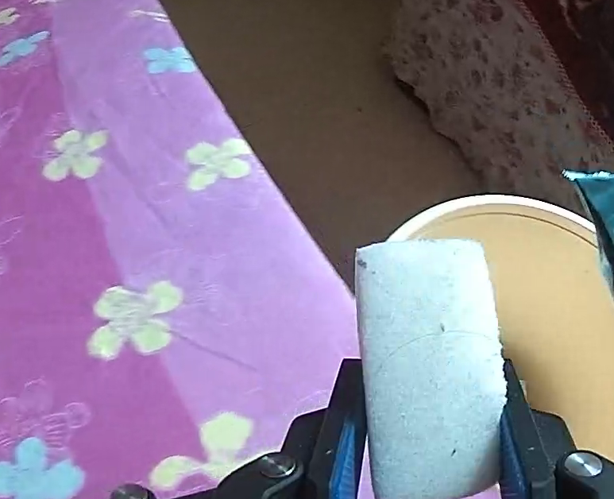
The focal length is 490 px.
The camera sees the white foam block at <428, 373> at a depth of 4 in.
The camera sees the spot at pixel <58, 493> at a depth of 6 in.
The camera sees the spot at pixel <547, 355> at a depth of 17 in.
The camera sees the spot at pixel <401, 84> at a depth of 39 in.
The camera sees the spot at pixel <298, 448> at a depth of 3 in.
The camera sees the spot at pixel <438, 21> at a depth of 30 in.
The distance from the camera to the spot at pixel <492, 156> comes out to 31 in.
